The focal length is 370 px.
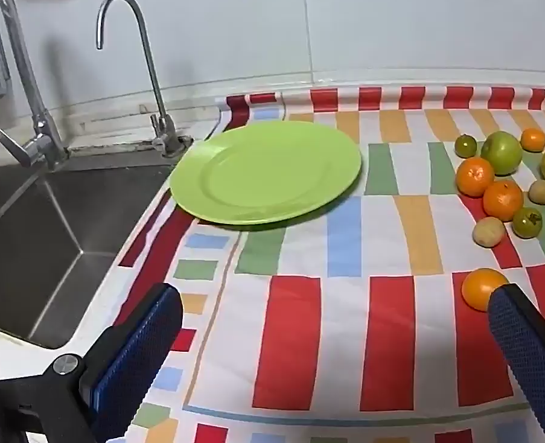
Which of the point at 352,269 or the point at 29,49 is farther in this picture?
the point at 29,49

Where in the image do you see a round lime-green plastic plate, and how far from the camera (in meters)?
(265, 172), 0.434 meters

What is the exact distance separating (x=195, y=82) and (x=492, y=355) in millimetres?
573

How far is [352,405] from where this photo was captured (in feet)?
0.696

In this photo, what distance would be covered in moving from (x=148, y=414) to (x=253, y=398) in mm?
78

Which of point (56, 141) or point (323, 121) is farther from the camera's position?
point (56, 141)

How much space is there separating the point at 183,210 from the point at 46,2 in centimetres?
53.4

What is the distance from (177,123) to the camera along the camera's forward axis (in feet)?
2.036

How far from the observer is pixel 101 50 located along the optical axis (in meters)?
0.575

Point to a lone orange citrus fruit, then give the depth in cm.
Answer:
(481, 288), 23.2 cm

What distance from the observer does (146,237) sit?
380 millimetres

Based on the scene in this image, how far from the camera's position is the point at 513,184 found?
0.969ft

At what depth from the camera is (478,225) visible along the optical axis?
0.286 metres

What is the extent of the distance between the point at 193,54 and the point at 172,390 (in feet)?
1.652

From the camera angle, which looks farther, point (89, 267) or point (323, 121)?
point (89, 267)

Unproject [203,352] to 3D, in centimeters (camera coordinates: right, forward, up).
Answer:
(-5.4, 26.5, -9.8)

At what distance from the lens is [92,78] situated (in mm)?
614

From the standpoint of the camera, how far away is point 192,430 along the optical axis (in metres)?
0.216

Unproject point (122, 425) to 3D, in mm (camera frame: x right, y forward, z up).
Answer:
(-37, 73, -48)
